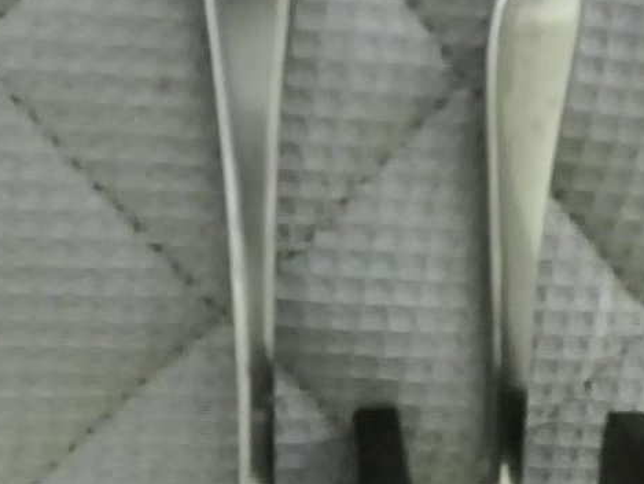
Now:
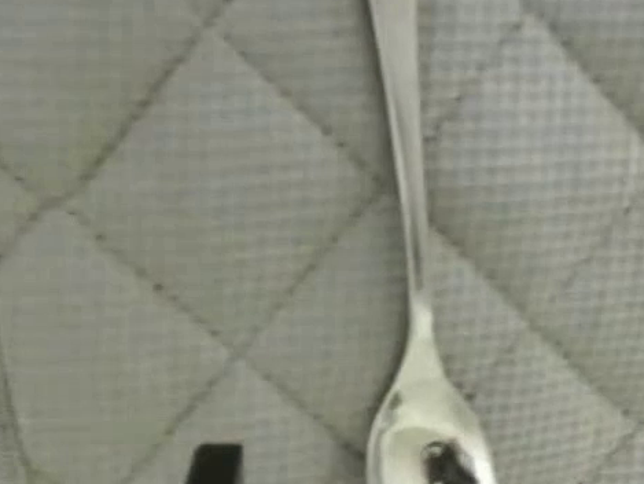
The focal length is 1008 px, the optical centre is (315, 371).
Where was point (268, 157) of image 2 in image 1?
[44, 256]
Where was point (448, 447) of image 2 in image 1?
out of view
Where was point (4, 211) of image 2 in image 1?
out of view
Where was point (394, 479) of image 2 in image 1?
out of view
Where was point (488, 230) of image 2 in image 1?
[373, 392]
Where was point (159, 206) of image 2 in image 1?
out of view
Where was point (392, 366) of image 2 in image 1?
out of view
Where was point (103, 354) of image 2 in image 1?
out of view
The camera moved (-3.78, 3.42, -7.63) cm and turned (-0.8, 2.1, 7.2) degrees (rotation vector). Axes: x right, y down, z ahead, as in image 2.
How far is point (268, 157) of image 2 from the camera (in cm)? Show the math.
Match in image 1: (44, 256)
Lens distortion: small
Without the rotation = (44, 256) rotated by (0.8, -2.1, -7.2) degrees = (-10, 278)
Disparity in x = -10 - 268 = -278 px
Pixels from centre = -10 - 315 = -325 px
Depth = (focal length * move right - pixels from centre * move ahead) / disparity = (1008 * (-3.78) - (-325) * (-7.63)) / (-278) = (-3810.24 - 2479.75) / (-278) = -6289.99 / (-278) = 22.6 cm
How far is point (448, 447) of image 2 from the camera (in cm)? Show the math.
Match in image 1: out of view, so can't triangulate
Estimated depth ≈ 24.3 cm
